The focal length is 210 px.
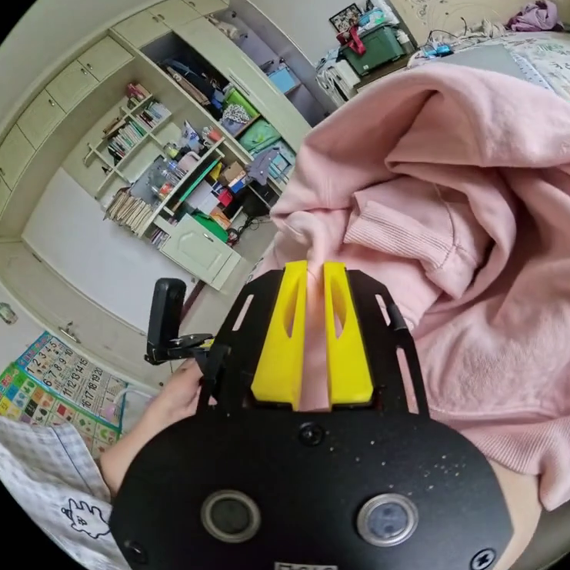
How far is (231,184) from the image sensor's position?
9.773 ft

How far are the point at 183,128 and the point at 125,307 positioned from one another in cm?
322.7

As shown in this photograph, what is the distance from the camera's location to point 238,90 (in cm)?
248.6

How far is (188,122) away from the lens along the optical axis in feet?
8.881

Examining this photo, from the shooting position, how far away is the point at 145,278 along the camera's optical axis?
3416mm

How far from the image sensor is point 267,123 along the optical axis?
2890mm

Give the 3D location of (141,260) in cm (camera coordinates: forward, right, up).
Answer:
(330.7, -251.6, 38.0)

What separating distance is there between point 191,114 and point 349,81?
237.9cm

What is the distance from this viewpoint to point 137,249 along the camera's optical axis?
3.234 m

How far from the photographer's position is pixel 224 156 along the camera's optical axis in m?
2.887

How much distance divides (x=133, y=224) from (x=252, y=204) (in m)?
1.865

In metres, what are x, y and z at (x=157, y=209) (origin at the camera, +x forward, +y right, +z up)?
(2.494, -1.717, 0.952)

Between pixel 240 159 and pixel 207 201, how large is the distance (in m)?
0.848

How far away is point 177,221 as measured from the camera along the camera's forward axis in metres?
2.826

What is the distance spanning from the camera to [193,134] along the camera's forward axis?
281.2cm

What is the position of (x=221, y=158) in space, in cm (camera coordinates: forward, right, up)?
(297.5, -105.5, 194.8)

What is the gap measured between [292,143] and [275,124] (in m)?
0.438
